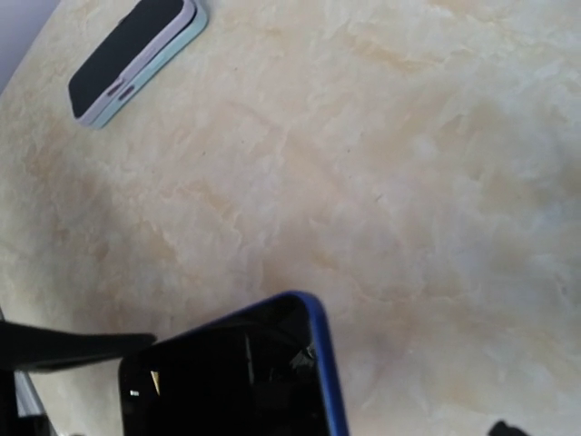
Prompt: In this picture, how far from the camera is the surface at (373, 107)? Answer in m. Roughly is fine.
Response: 0.27

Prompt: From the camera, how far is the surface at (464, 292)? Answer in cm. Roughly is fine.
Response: 22

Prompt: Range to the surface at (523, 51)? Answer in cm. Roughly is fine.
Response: 23

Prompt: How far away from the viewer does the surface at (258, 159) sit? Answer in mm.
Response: 306

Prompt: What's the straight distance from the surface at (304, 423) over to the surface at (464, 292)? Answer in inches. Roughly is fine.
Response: 5

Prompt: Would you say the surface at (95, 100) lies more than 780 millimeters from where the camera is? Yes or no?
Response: no

